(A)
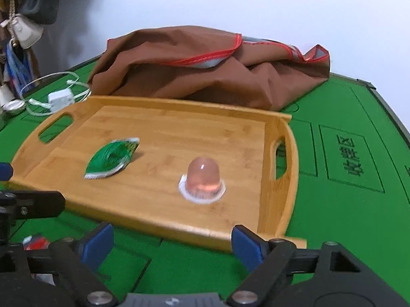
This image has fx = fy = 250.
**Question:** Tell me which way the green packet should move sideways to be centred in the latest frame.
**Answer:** right

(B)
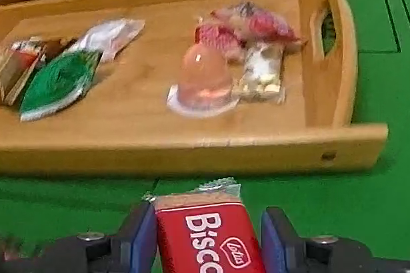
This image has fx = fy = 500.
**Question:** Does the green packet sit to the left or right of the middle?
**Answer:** left

